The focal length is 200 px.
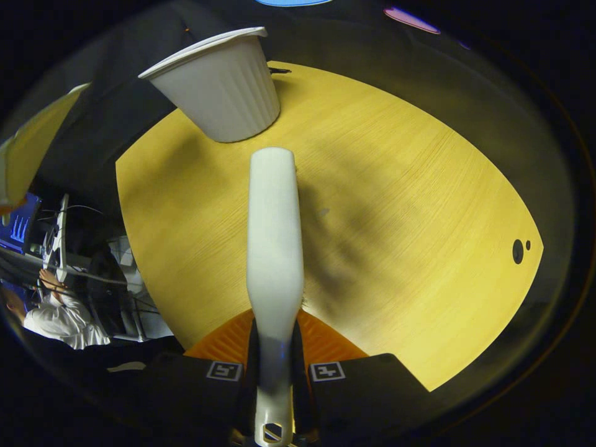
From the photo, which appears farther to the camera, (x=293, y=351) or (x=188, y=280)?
(x=188, y=280)

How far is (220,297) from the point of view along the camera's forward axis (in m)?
0.20

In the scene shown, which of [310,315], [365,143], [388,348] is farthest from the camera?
[365,143]

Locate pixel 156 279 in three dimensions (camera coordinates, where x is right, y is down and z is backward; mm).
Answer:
(-201, 92, -222)

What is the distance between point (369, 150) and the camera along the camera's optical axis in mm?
238

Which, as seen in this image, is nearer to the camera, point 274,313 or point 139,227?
point 274,313

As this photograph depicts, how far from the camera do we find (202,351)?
72 millimetres

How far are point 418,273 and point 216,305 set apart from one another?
9.25 inches

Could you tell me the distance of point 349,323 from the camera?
182 millimetres

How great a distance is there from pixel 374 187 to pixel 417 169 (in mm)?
76

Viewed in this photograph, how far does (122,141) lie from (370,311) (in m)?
0.79

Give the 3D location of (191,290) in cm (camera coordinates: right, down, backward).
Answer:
(-13.2, 9.6, -21.2)

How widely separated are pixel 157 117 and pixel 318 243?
25.64 inches

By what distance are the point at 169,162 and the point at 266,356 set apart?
1.141 feet

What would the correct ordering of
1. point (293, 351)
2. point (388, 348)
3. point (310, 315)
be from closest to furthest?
1. point (293, 351)
2. point (310, 315)
3. point (388, 348)

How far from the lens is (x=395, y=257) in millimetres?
194

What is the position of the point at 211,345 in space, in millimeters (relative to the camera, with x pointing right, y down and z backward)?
(-43, 73, -78)

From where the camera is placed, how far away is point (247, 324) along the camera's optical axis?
4.13 inches

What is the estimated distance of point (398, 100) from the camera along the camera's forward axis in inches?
10.52

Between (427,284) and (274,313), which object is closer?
(274,313)

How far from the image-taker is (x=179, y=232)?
0.24 m

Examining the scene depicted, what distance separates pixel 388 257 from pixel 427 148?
0.20 m

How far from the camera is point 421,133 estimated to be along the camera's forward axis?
238 millimetres
